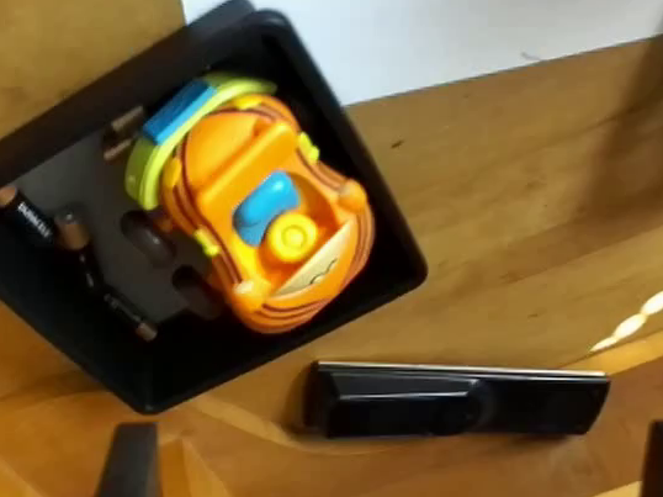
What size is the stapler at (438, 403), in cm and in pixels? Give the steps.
True size ≈ 19.5 cm
Edges: (302, 400), (601, 407)
Apparent size = sqrt((601 - 302)^2 + (407 - 400)^2) = 299 px
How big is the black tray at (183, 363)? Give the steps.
True size ≈ 17.1 cm
Edges: (28, 323), (352, 124)
Apparent size = sqrt((352 - 28)^2 + (323 - 124)^2) = 380 px
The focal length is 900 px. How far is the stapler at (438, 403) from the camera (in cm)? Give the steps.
Depth = focal length * true size / apparent size = 900 * 19.5 / 299 = 58.7 cm
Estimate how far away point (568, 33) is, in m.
0.41
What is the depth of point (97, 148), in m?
0.41
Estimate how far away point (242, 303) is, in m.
0.38
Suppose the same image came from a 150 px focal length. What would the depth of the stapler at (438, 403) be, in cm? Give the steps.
Depth = focal length * true size / apparent size = 150 * 19.5 / 299 = 9.8 cm
